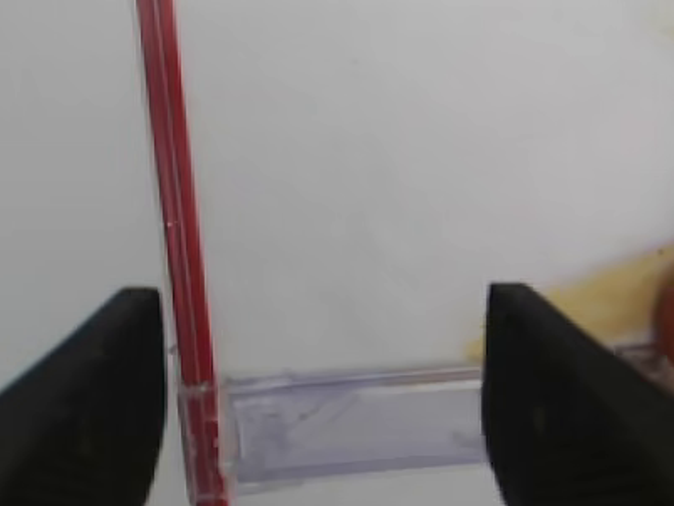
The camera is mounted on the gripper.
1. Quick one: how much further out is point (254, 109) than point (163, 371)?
12.1cm.
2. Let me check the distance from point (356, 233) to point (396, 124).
3.6cm.
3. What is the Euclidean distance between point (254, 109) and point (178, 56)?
2.7cm.
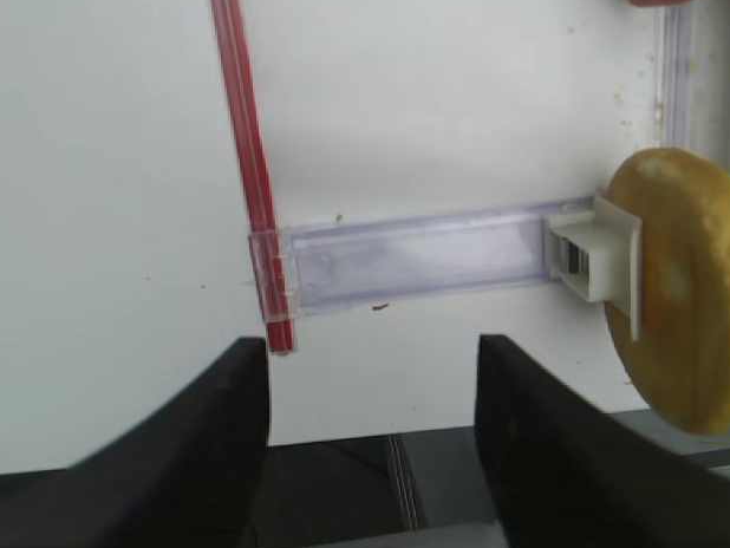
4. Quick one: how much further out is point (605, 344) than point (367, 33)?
4.8cm.
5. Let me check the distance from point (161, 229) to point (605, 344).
19.8cm.
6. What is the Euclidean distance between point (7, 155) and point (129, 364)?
9.8cm.
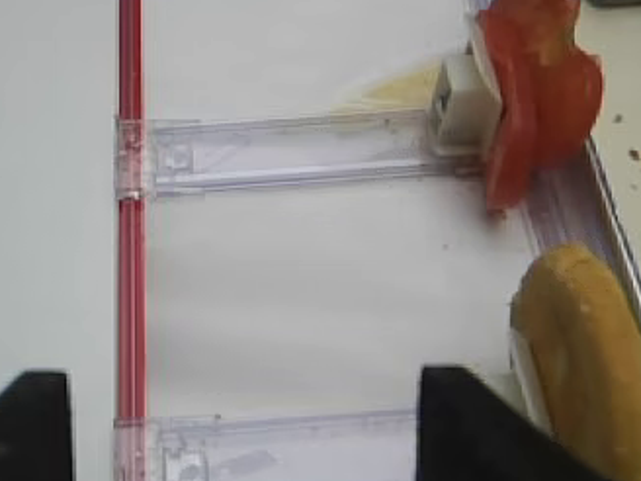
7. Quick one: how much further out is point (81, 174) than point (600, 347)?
13.8cm.
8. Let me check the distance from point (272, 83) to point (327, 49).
3.2cm.
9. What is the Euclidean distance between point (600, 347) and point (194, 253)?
17.3cm.
